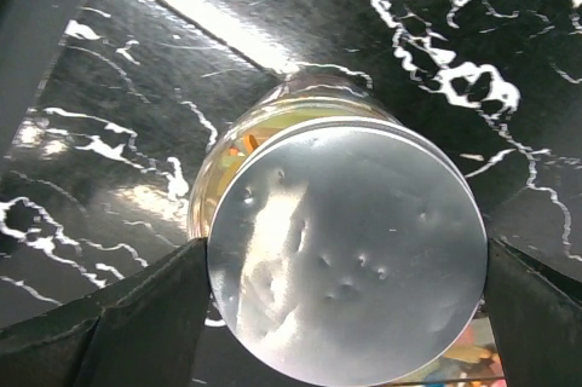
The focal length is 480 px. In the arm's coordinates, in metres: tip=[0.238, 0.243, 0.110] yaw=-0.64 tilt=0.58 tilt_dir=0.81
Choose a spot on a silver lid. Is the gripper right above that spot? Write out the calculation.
Silver lid: at (349, 238)
Going straight down, the gripper lands at: (346, 250)
Error right in the image ≈ 0.001 m
Error up in the image ≈ 0.009 m
Image right, in the arm's axes = (cos(yaw), sin(yaw)) = (cos(-0.64), sin(-0.64)) = (0.802, -0.597)
Image up, in the arm's axes = (-sin(yaw), cos(yaw)) = (0.597, 0.802)
Move = error right · image right + error up · image up = 0.001 · (0.802, -0.597) + 0.009 · (0.597, 0.802) = (0.006, 0.007) m
Goal = tip + move = (0.238, 0.243) + (0.006, 0.007) = (0.244, 0.250) m
Distance to move = √(0.006² + 0.007²) = 0.009 m
Lined up (within 0.02 m)? 0.009 < 0.02, so yes
